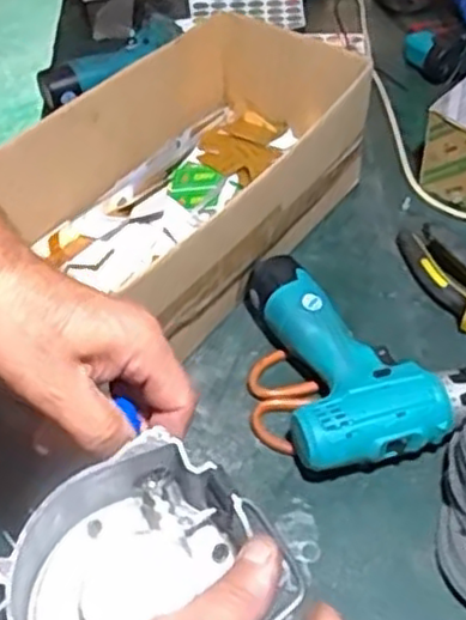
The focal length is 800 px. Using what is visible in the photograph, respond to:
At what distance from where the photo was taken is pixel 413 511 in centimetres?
59.9

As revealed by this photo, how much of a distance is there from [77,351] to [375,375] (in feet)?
0.968

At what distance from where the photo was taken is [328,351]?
64.2 cm

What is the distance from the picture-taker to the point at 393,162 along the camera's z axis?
33.84 inches

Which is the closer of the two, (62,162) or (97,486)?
(97,486)

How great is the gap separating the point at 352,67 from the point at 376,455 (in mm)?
382

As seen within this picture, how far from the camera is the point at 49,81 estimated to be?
94.1 cm

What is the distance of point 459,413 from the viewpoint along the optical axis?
23.98 inches

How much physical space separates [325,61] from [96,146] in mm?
243

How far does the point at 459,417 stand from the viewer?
608mm

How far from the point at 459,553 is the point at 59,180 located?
47.7cm

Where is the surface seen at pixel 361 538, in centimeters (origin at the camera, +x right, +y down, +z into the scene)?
(9.3, 16.3, 59.2)

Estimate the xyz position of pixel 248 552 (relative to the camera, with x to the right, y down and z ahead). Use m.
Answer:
(0.007, 0.103, 0.356)

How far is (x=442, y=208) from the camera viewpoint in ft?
2.699

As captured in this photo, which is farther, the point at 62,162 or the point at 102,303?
the point at 62,162

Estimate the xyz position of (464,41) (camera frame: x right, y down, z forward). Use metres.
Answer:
(0.299, -0.347, 0.995)

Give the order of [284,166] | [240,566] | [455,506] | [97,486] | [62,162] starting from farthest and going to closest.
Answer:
[62,162]
[284,166]
[455,506]
[97,486]
[240,566]

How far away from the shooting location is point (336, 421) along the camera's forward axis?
1.927ft

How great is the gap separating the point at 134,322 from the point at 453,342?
1.243ft

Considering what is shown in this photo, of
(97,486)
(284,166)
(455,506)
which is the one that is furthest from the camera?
(284,166)

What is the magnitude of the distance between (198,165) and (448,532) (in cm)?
44.5

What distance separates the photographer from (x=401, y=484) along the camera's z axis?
2.013 feet
